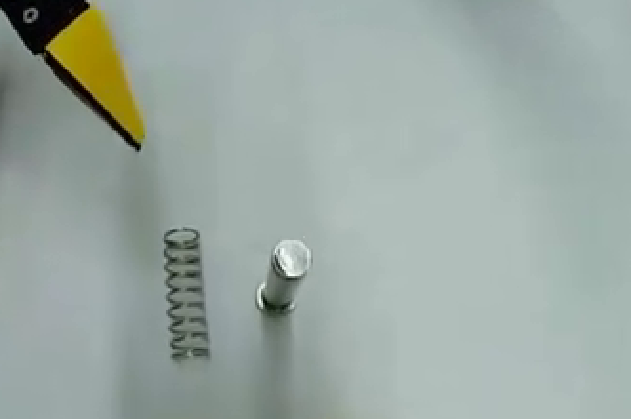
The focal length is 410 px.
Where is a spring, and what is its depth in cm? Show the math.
Position in the image: (180, 244)
Endpoints: (178, 229), (190, 356)
Apparent span = √((190 - 178)² + (356 - 229)²) = 128 px
Real span ≈ 5.4 cm
Depth = focal length · real span / apparent span = 410 · 5.4 / 128 = 17.3 cm
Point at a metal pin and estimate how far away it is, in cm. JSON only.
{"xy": [290, 258], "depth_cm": 11.1}
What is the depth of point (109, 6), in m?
0.219
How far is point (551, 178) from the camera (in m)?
0.192
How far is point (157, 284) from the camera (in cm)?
16.6
